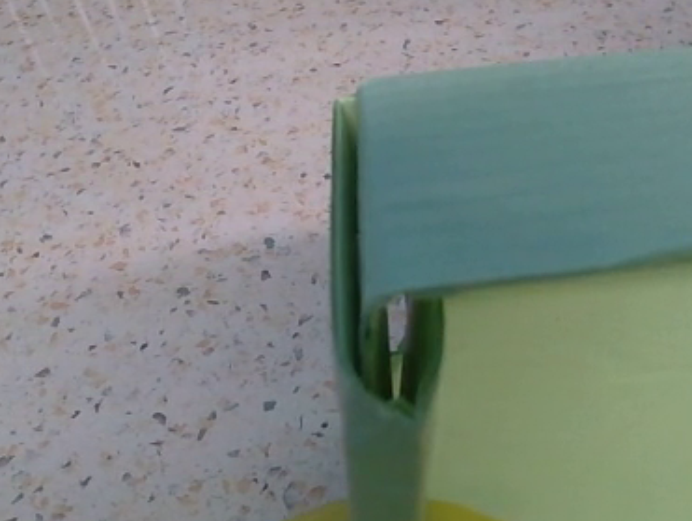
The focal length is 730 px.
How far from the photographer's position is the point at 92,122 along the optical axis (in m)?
0.255

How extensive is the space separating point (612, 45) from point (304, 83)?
106 mm

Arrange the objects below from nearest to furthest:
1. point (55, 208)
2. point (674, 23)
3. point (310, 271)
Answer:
point (310, 271) → point (55, 208) → point (674, 23)

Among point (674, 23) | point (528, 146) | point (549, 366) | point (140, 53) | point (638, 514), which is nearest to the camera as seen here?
point (528, 146)

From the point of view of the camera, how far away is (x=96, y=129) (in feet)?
0.824

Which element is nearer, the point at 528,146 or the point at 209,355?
the point at 528,146

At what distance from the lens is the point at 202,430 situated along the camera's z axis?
16.5cm

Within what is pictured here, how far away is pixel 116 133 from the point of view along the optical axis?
9.76 inches

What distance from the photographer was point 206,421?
0.546 feet

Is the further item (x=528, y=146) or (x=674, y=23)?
(x=674, y=23)

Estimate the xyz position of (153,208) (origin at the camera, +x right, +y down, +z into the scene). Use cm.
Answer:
(-5.7, -1.5, 21.9)

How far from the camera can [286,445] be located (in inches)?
6.26

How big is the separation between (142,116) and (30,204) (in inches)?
1.92

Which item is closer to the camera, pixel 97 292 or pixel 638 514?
pixel 638 514

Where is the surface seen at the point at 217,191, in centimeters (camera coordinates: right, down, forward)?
(-3.8, -2.1, 22.0)

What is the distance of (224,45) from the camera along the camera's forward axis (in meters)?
0.278

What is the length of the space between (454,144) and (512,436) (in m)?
0.055

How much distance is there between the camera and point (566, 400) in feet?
0.319

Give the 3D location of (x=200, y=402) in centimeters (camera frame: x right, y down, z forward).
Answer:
(-3.4, 3.3, 17.0)

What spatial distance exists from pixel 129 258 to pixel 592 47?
0.546 feet

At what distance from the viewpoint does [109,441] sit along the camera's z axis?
167mm

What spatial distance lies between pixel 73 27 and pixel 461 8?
15.7 centimetres

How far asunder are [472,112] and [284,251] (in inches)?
5.43
